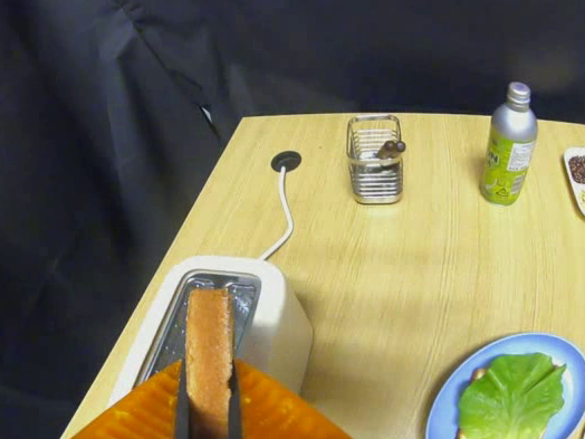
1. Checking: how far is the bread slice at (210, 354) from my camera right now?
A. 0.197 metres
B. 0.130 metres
B
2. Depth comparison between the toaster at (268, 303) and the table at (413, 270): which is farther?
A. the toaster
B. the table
B
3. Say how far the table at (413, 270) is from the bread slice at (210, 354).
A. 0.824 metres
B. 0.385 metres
B
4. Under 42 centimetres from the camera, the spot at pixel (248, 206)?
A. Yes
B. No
B
